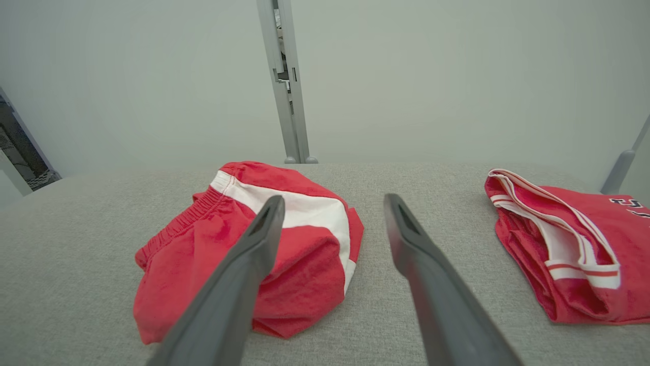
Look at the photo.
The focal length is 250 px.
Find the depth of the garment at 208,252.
About 18.4 centimetres from the camera.
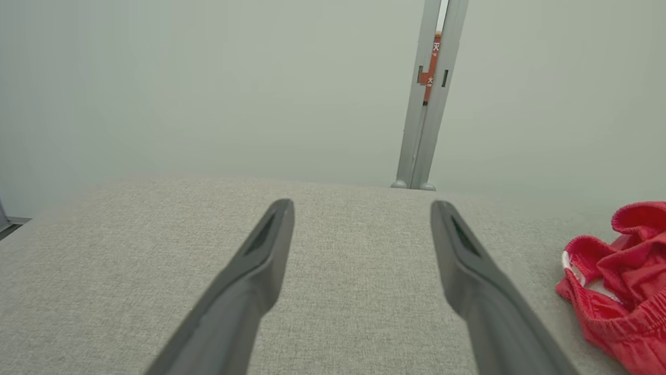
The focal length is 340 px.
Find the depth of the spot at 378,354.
About 23.1 centimetres from the camera.
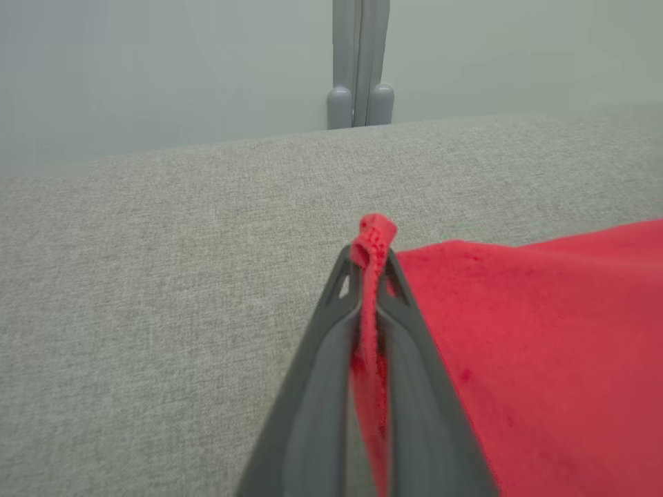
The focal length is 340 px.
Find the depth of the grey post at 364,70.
About 49.5 centimetres from the camera.
